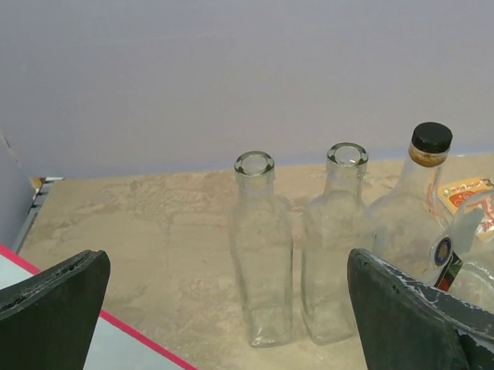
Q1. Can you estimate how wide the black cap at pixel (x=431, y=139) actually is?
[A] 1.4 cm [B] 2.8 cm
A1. B

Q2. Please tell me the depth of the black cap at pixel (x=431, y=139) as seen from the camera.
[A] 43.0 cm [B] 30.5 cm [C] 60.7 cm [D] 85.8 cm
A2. B

